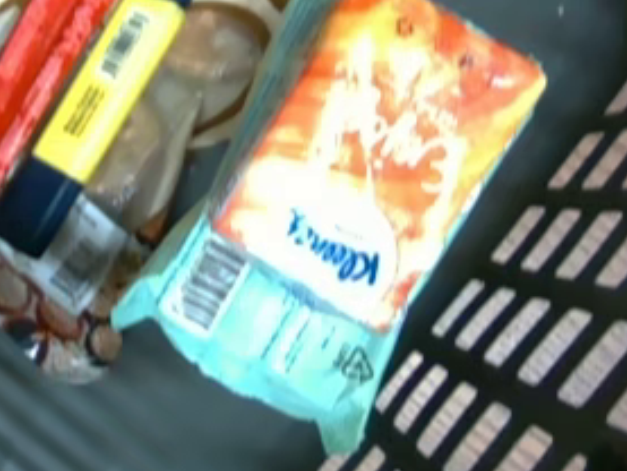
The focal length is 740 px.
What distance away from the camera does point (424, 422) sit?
26.1 centimetres

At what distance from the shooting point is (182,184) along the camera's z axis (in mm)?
294

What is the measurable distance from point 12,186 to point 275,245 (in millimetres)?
124

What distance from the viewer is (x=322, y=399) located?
0.213m

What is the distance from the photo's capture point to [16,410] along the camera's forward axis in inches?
11.97

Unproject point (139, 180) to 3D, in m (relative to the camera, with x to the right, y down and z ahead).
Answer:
(-0.067, -0.021, 0.276)

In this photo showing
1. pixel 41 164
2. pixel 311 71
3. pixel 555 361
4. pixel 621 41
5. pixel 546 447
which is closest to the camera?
pixel 311 71

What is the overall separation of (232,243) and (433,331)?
13.8 cm

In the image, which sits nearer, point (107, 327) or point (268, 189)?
point (268, 189)

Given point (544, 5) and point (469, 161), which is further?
point (544, 5)

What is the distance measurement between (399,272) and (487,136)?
39mm

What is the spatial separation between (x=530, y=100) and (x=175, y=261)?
99 millimetres

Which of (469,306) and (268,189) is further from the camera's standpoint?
(469,306)

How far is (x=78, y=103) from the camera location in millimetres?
260

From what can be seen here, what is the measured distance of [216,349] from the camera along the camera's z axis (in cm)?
21.0

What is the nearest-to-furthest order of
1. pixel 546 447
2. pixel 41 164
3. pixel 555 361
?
pixel 546 447, pixel 555 361, pixel 41 164

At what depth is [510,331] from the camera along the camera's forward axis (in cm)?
25.7

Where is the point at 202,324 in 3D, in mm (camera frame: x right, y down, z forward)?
(-32, 25, 207)

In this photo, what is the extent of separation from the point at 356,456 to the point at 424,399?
0.036 metres

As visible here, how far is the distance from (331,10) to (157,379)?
0.620 ft

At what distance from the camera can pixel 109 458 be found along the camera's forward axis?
31.1cm

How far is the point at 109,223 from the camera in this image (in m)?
0.271

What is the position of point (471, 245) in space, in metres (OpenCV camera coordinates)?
(0.063, 0.004, 0.317)
